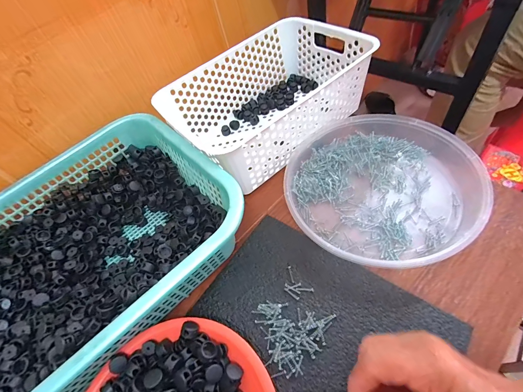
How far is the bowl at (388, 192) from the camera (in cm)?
35.5
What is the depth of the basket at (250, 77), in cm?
44.8
